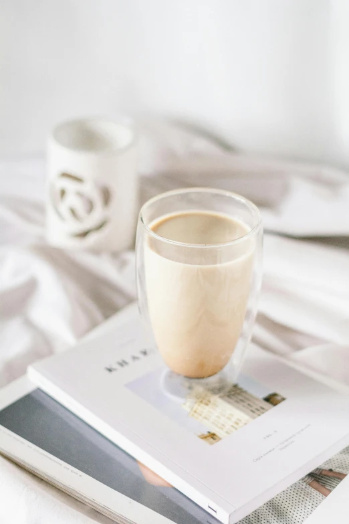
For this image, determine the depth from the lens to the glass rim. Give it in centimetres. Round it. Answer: 73 centimetres
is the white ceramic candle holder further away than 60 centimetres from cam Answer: yes
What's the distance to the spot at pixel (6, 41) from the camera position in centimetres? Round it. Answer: 104 centimetres
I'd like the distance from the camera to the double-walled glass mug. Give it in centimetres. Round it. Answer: 67 centimetres
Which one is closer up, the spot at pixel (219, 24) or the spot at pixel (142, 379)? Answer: the spot at pixel (142, 379)
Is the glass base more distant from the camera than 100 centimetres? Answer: no
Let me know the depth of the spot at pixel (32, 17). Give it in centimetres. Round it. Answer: 101 centimetres
